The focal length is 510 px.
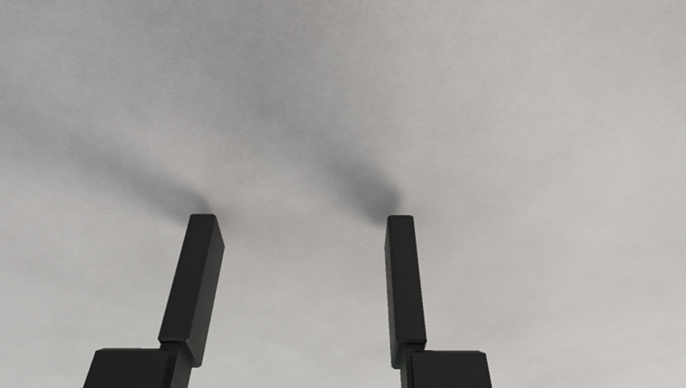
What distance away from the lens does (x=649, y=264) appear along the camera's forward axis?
0.474 ft

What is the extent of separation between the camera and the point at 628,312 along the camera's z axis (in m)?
0.17

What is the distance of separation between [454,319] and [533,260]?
0.04 metres

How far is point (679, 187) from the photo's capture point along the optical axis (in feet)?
0.39

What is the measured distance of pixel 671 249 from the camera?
0.14 meters

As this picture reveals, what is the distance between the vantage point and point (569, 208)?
0.12 m

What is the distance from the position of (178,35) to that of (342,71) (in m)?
0.03

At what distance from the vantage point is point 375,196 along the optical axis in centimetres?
12.0

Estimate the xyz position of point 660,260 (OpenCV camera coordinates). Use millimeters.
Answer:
(89, 19, 143)

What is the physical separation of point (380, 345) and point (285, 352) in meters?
0.03

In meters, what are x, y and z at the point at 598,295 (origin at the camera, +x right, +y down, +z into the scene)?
(0.078, 0.031, 0.157)

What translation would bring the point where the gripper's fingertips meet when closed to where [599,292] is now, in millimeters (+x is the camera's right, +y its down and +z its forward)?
(87, 21, 32)

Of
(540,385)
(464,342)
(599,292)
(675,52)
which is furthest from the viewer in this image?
(540,385)

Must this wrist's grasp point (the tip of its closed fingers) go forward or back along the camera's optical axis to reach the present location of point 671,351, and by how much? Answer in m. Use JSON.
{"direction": "forward", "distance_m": 0.065}

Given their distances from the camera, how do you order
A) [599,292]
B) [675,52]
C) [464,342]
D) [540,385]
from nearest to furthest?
[675,52], [599,292], [464,342], [540,385]

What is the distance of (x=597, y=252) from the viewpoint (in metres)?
0.14

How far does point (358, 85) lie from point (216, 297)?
87 millimetres

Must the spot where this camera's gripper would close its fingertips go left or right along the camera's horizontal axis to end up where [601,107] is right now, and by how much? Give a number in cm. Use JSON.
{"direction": "right", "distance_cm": 6.1}

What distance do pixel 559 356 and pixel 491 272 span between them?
6.9 centimetres

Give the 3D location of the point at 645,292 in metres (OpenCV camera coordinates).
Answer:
(0.092, 0.030, 0.156)

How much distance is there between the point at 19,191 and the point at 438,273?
0.11 m

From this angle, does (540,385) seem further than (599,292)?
Yes

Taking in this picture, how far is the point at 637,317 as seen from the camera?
6.61 inches

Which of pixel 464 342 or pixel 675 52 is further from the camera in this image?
pixel 464 342

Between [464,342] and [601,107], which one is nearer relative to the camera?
[601,107]

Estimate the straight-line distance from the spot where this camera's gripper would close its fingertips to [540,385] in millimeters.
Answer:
144

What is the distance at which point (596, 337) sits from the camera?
179 millimetres
